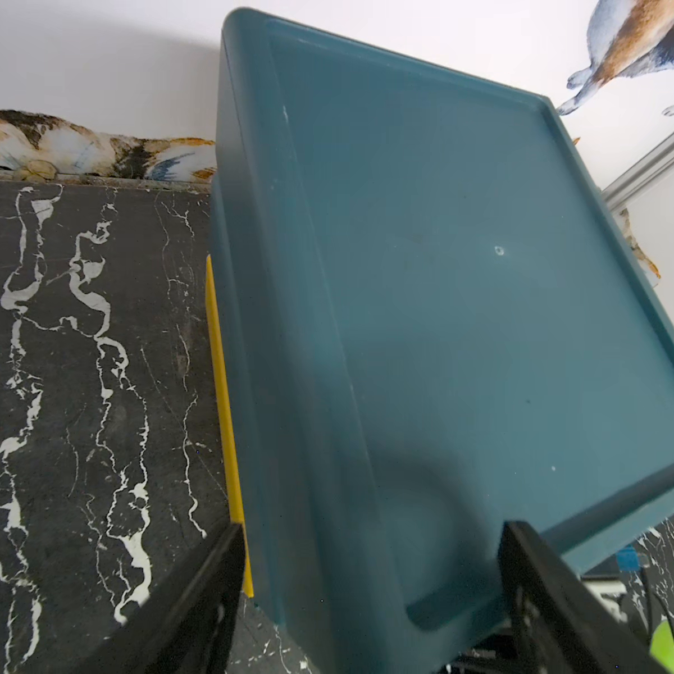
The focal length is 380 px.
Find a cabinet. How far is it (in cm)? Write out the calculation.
Position in the image: (459, 292)
Edges: (477, 78), (477, 643)
Apparent size = 643 - 78 = 565 px
Real size ≈ 21.9 cm
Depth = focal length × real size / apparent size = 380 × 21.9 / 565 = 14.7 cm
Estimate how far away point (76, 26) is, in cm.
25.1
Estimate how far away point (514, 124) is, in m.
0.198
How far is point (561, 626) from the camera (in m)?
0.070
